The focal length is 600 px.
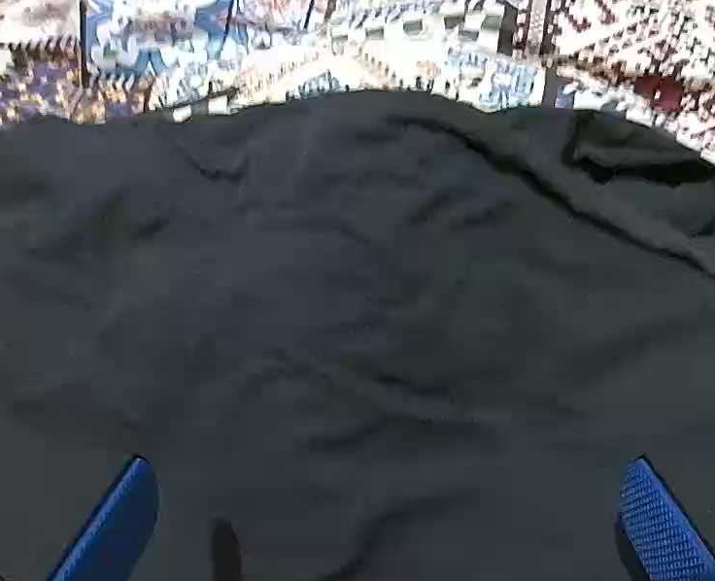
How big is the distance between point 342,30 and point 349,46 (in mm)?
109

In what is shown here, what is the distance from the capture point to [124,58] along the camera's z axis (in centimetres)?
46.8

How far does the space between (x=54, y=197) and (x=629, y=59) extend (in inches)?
13.64

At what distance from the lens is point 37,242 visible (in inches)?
8.03

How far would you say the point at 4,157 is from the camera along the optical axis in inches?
8.61

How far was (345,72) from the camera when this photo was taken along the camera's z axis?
306 mm

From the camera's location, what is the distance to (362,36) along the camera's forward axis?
401mm

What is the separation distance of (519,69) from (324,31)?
19.5cm

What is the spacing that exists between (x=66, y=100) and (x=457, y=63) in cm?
37.0

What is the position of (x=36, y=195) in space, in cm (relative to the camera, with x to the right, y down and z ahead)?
(-12.8, -3.8, 21.2)

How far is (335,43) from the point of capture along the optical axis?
331 millimetres

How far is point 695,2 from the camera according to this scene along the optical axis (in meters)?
0.358

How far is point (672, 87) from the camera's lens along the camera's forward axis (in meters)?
0.343

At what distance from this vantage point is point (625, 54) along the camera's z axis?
1.140 feet

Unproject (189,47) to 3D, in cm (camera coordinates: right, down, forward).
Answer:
(-14.5, -20.9, 47.3)

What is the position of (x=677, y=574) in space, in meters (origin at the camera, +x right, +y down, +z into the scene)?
(0.052, 0.046, 0.080)
